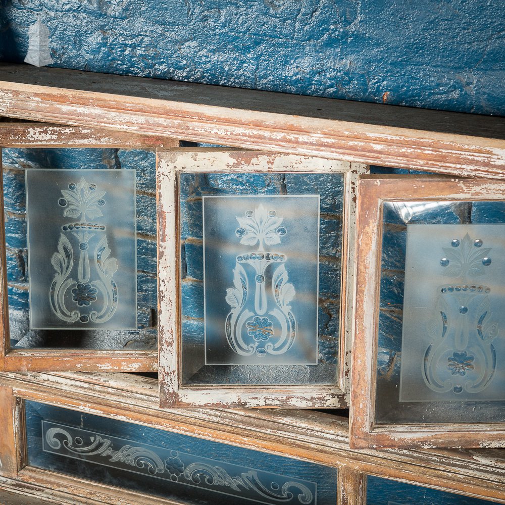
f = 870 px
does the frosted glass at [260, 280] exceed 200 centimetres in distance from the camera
No
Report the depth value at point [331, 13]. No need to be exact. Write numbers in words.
One hundred twenty-three centimetres
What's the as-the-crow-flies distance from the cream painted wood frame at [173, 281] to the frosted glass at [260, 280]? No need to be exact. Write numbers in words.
Thirteen centimetres
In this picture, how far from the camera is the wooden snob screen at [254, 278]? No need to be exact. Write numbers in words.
One hundred thirty centimetres
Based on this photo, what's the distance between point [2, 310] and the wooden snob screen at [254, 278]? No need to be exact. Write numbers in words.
Forty centimetres
